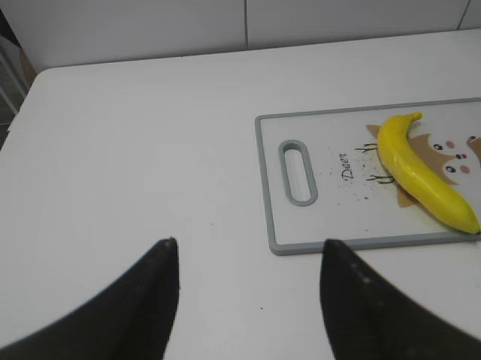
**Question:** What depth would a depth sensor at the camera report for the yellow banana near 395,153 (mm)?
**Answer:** 454

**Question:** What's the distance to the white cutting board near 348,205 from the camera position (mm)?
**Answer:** 449

